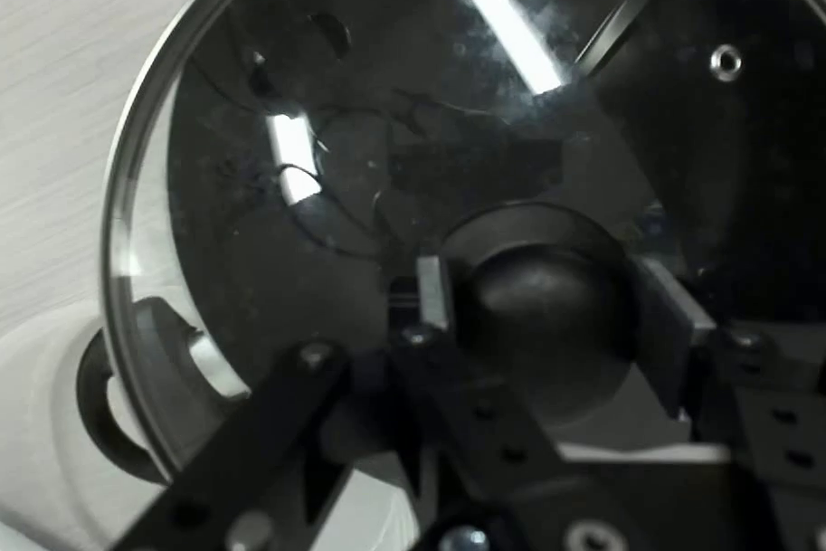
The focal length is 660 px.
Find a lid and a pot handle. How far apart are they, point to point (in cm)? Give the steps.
Lid: pixel (438, 61), depth: about 19.5 cm
Pot handle: pixel (120, 450), depth: about 28.0 cm
Gap across the image: about 19.3 cm
Depth gap = 28.0 - 19.5 = 8.5 cm
Straight-line distance = sqrt(gap across the image^2 + depth gap^2) = sqrt(19.3^2 + 8.5^2) = 21.1 cm
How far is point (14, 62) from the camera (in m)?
0.343
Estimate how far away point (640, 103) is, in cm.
19.5
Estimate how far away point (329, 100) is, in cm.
19.8
